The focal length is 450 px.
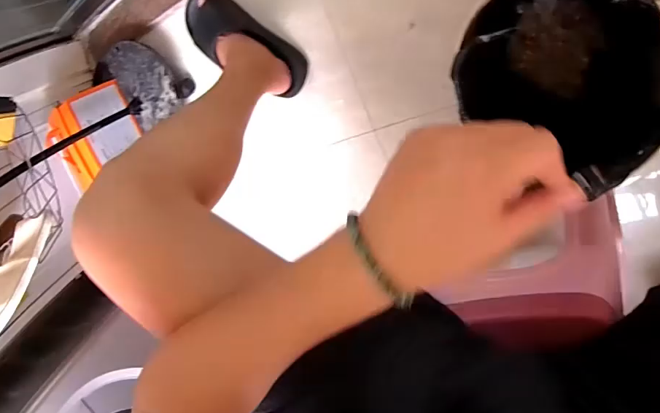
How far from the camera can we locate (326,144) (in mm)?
771

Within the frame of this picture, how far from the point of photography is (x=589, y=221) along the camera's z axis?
1.821ft

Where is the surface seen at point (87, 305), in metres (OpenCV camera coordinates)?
(-0.445, 0.174, 0.706)

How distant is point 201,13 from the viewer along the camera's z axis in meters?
0.744

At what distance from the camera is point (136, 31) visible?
848 mm

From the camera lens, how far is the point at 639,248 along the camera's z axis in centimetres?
63.3

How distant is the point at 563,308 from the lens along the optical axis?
1.540ft

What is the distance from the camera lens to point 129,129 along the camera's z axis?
86.4 cm

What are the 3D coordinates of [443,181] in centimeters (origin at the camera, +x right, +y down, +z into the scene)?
(5.4, -1.2, 21.0)

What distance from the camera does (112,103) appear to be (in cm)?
83.2

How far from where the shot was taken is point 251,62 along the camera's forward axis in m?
0.694
